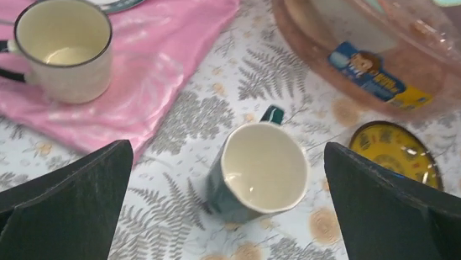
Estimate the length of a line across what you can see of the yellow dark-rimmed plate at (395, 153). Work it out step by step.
True size ≈ 13.0 cm
Edge pixels: (358, 129), (439, 170)
Apparent size = √((439 − 358)² + (170 − 129)²) = 91 px
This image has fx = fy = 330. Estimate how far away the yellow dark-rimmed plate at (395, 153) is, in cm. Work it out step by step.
Depth = focal length × true size / apparent size = 330 × 13.0 / 91 = 47.1 cm
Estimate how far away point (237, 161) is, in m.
0.295
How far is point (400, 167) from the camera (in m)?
0.456
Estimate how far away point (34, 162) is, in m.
0.342
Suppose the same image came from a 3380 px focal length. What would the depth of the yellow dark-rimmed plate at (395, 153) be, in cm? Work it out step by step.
Depth = focal length × true size / apparent size = 3380 × 13.0 / 91 = 482.9 cm
